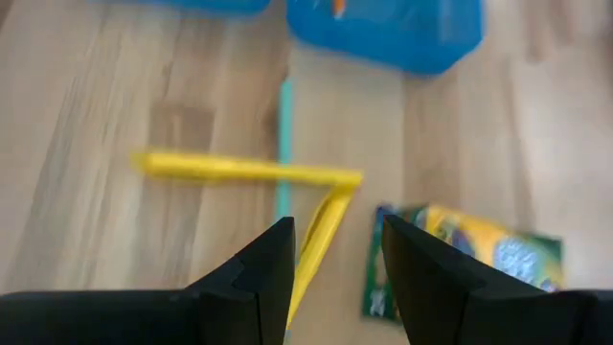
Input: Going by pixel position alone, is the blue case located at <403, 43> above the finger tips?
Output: yes
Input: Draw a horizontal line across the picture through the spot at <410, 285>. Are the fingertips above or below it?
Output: above
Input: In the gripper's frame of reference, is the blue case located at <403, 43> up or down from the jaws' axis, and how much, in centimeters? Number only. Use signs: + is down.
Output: -6.8
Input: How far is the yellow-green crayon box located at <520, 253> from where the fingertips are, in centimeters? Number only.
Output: 13.9
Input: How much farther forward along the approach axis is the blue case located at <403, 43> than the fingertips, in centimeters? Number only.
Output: 13.2
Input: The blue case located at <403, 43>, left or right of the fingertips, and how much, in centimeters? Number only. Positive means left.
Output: -5.4
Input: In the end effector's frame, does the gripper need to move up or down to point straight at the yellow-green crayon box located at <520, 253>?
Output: down
